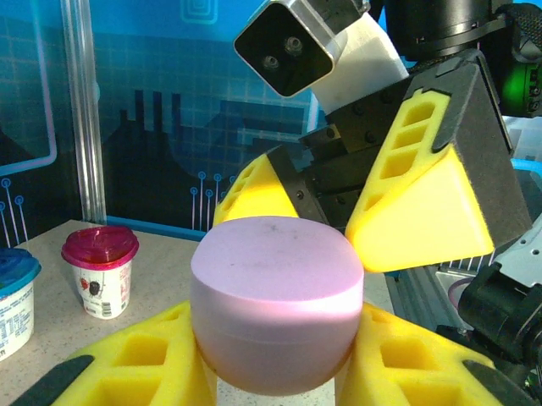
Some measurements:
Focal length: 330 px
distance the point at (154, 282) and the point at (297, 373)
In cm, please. I get 54.2 centimeters.
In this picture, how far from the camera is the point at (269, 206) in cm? I'd say 18.7 centimeters.
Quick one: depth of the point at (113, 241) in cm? It's 44.8 centimeters away.
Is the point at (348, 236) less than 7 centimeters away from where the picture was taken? Nope.
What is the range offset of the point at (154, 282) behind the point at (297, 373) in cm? Approximately 49.3 centimeters.
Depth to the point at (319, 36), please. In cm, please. The depth is 14.2 centimeters.
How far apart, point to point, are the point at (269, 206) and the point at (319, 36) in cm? Looks like 8.9 centimeters.
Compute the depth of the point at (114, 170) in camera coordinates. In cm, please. That's 77.2 centimeters.
